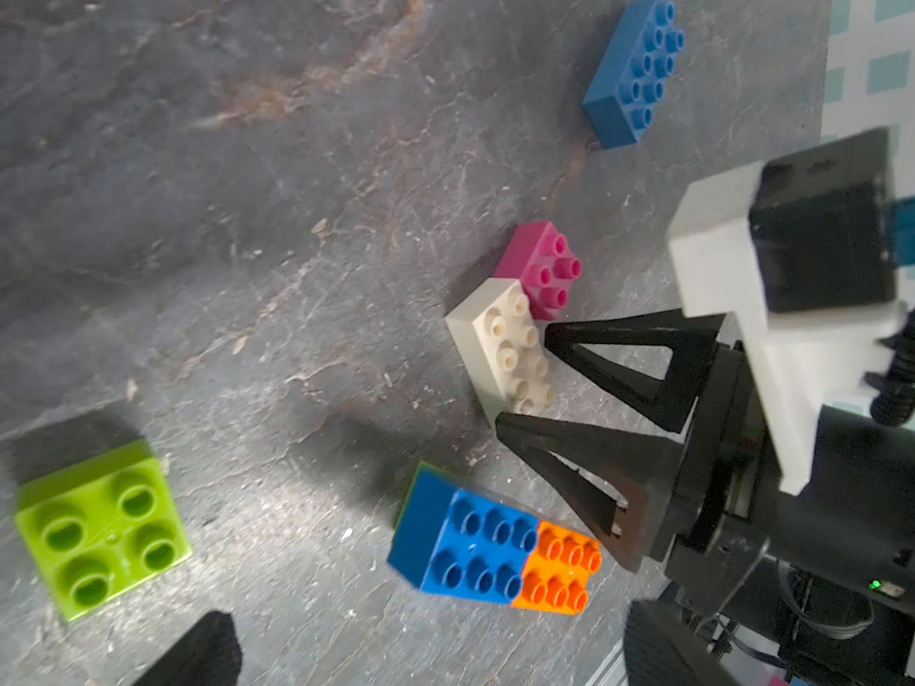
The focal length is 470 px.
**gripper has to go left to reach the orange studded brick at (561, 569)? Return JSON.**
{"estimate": false}

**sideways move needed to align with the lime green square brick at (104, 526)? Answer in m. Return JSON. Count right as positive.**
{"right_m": -0.085}

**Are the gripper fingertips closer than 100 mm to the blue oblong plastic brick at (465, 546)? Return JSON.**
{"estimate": true}

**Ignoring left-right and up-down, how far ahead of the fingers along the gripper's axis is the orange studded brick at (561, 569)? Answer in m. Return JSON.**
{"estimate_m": 0.077}

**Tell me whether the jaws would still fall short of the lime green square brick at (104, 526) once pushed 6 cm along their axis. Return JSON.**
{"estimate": false}

